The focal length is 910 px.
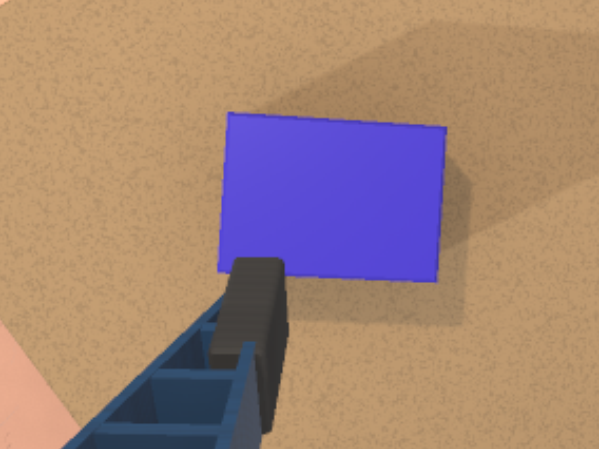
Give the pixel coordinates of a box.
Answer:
(372,15)

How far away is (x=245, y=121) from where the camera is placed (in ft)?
0.771

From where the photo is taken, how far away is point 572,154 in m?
0.278

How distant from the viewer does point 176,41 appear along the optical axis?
27.6 cm

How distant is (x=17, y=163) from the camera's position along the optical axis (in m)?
0.279

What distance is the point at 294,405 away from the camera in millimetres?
285

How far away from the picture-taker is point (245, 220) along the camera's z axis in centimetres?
23.7

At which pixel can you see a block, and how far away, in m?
(334, 197), 0.236 m
